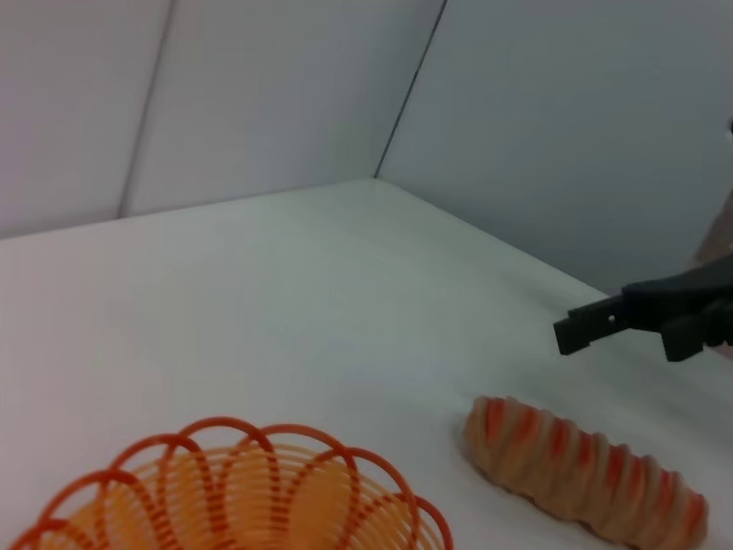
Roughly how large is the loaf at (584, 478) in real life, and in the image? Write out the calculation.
Physical span ~ 13.5 cm
Endpoints: (465, 425), (706, 533)
Span in pixels = sqrt((706 - 465)**2 + (533 - 425)**2) = 264 px
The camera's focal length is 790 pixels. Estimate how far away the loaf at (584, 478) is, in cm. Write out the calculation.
Depth = focal length * physical span / span in pixels = 790 * 13.5 / 264 = 40.4 cm
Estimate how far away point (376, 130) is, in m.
0.83
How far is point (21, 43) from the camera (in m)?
0.42
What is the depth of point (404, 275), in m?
0.65
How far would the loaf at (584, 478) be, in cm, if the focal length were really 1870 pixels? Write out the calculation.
Depth = focal length * physical span / span in pixels = 1870 * 13.5 / 264 = 95.6 cm
